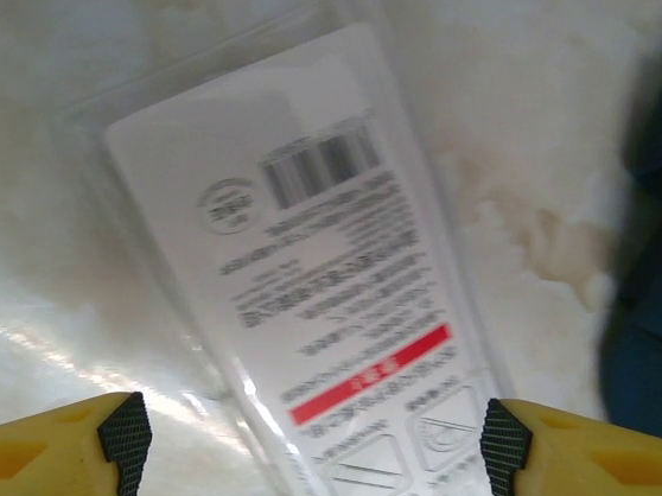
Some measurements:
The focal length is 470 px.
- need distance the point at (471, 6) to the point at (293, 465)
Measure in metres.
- It's about 0.149 metres.
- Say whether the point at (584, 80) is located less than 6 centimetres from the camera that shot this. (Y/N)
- N.
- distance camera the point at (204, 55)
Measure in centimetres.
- Its depth is about 11.6 centimetres.
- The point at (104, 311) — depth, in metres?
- It's 0.122 metres away.
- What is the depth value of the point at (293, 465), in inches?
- It's about 5.8 inches away.
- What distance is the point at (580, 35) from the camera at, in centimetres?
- That's 14.9 centimetres.
